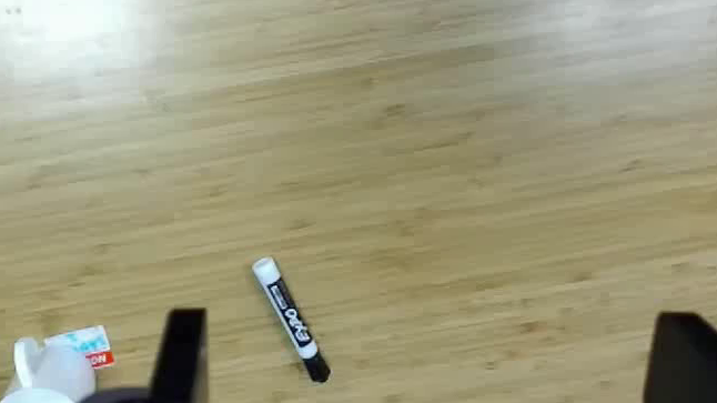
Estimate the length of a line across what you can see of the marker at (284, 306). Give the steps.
True span ≈ 11.8 cm
Opposite edges: (260, 260), (324, 381)
Span in the image = √((324 − 260)² + (381 − 260)²) = 137 px
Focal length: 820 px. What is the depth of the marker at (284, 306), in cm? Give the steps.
Depth = focal length × true span ÷ span in the image = 820 × 11.8 ÷ 137 = 70.6 cm
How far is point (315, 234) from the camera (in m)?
0.66
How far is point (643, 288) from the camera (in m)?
0.70
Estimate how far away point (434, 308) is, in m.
0.69
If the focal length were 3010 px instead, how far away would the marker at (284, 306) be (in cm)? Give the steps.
Depth = focal length × true span ÷ span in the image = 3010 × 11.8 ÷ 137 = 259.3 cm
